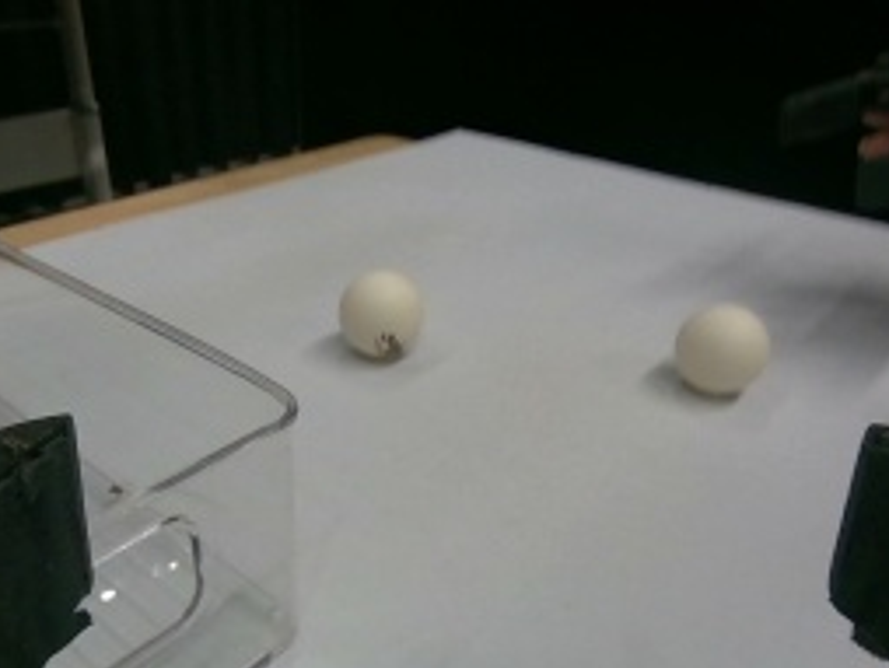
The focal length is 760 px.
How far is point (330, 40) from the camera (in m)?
1.511
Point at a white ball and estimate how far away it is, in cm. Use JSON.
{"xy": [719, 337], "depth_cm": 32.9}
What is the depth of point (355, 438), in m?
0.310
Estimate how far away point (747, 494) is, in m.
0.290
